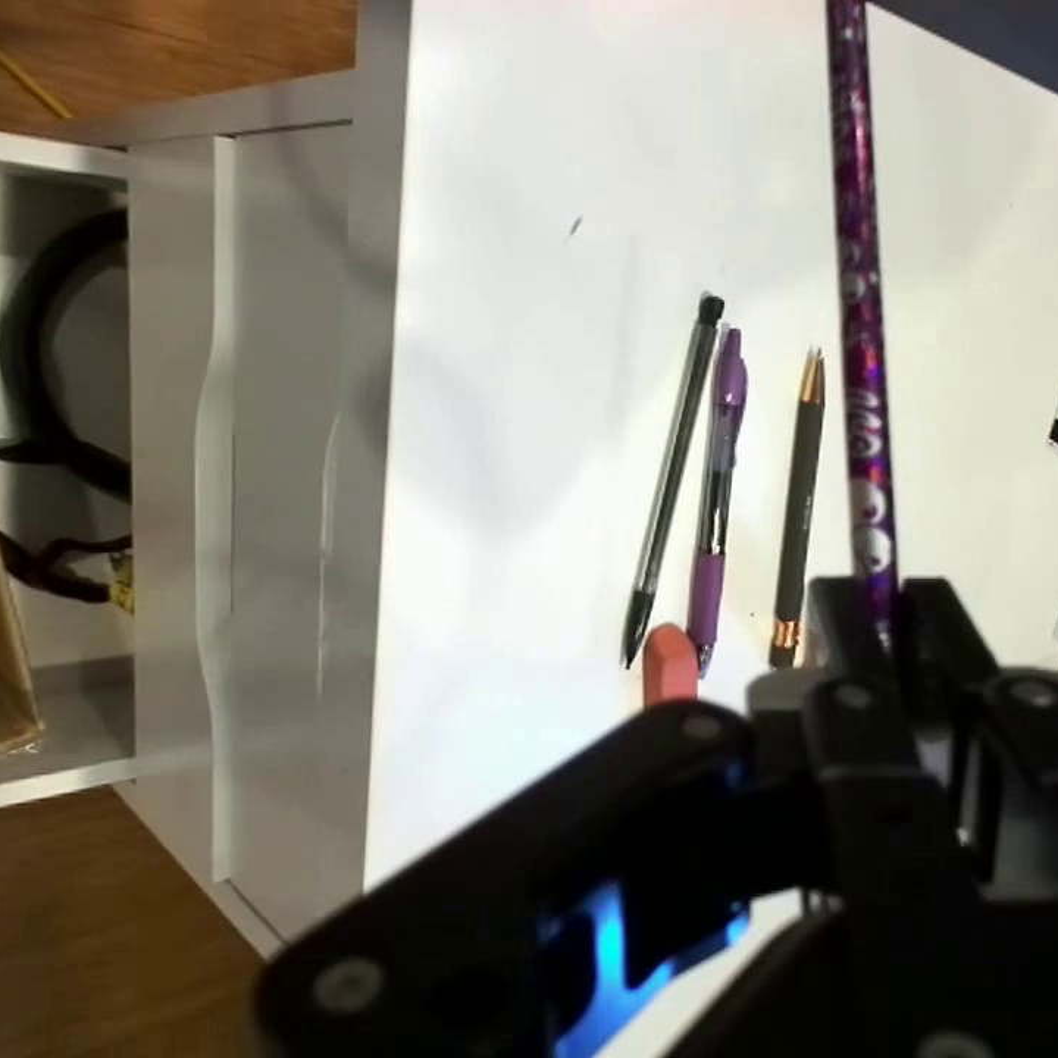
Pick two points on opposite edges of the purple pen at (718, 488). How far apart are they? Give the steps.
Actual size ≈ 13.6 cm
Opposite edges: (698, 664), (736, 330)
Size in pixels = √((736 - 698)² + (664 - 330)²) = 336 px
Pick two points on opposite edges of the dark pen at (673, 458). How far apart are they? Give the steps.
Actual size ≈ 14.6 cm
Opposite edges: (624, 665), (713, 295)
Size in pixels = √((713 - 624)² + (665 - 295)²) = 381 px
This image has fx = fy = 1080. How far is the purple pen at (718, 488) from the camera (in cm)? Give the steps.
Depth = focal length × actual size / size in pixels = 1080 × 13.6 / 336 = 43.7 cm
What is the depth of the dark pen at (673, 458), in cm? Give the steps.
Depth = focal length × actual size / size in pixels = 1080 × 14.6 / 381 = 41.4 cm
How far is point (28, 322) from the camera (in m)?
0.59
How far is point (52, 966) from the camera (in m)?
1.04
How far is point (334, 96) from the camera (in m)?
0.36
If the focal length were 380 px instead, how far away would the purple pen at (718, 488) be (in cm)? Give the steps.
Depth = focal length × actual size / size in pixels = 380 × 13.6 / 336 = 15.4 cm
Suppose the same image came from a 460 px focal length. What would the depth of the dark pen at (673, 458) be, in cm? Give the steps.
Depth = focal length × actual size / size in pixels = 460 × 14.6 / 381 = 17.6 cm
